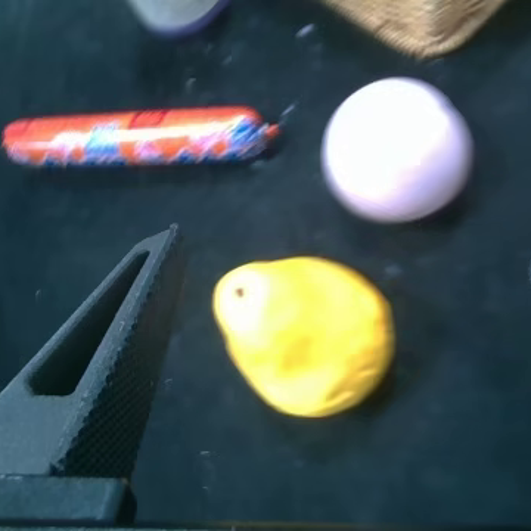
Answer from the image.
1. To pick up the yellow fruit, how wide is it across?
about 0.069 m
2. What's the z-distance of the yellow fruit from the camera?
about 0.176 m
